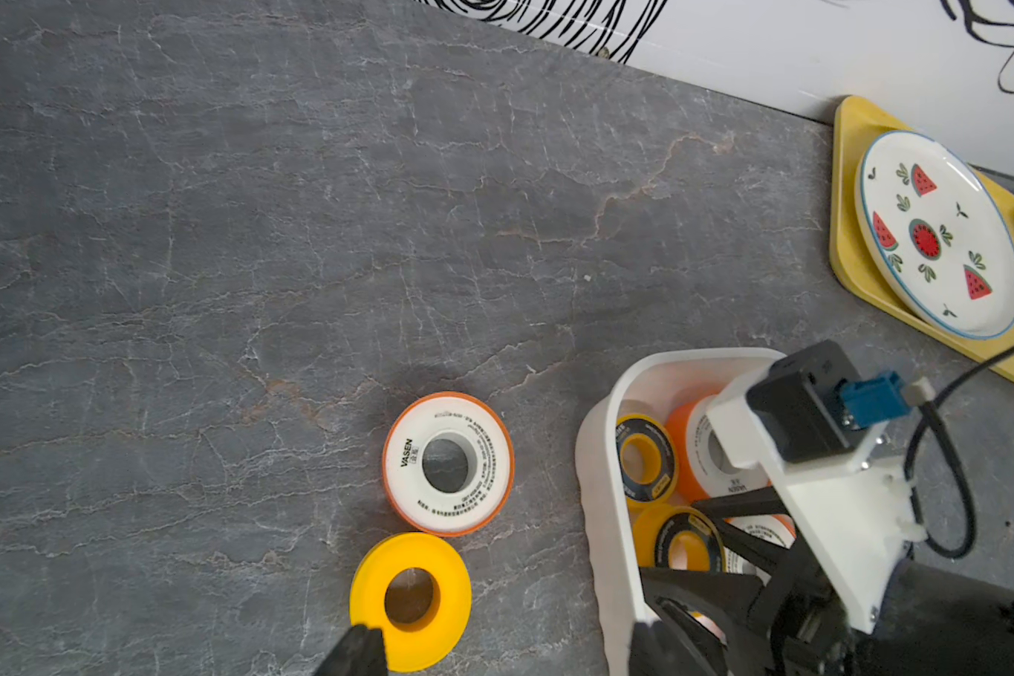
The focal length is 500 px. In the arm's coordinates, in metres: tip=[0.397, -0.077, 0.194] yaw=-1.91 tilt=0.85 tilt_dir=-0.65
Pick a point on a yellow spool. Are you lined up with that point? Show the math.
Yellow spool: pixel (411, 600)
Spot straight below the gripper: (395, 583)
Offset right in the picture ~ 0.012 m
Offset up in the picture ~ -0.010 m
Picture right, in the arm's axes = (cos(yaw), sin(yaw)) = (cos(-1.91), sin(-1.91)) = (-0.333, -0.943)
Picture up, in the arm's axes = (-sin(yaw), cos(yaw)) = (0.943, -0.333)
Move = offset right * picture right + offset up * picture up = 0.012 * (-0.333, -0.943) + (-0.010) * (0.943, -0.333) = (-0.013, -0.008) m
Goal = tip + move = (0.397, -0.077) + (-0.013, -0.008) = (0.384, -0.085) m
Length of the move = sqrt((-0.013)**2 + (-0.008)**2) = 0.015 m
Lined up (within 0.02 m)? 0.015 < 0.02, so yes
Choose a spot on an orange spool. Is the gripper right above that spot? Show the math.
Orange spool: pixel (448, 460)
Spot straight below the gripper: (395, 583)
Offset right in the picture ~ 0.029 m
Offset up in the picture ~ 0.060 m
Picture right, in the arm's axes = (cos(yaw), sin(yaw)) = (cos(-1.91), sin(-1.91)) = (-0.333, -0.943)
Picture up, in the arm's axes = (-sin(yaw), cos(yaw)) = (0.943, -0.333)
Move = offset right * picture right + offset up * picture up = 0.029 * (-0.333, -0.943) + 0.060 * (0.943, -0.333) = (0.047, -0.047) m
Goal = tip + move = (0.397, -0.077) + (0.047, -0.047) = (0.444, -0.124) m
Length of the move = sqrt(0.047**2 + (-0.047)**2) = 0.066 m
Lined up (within 0.02 m)? 0.066 >= 0.02, so no
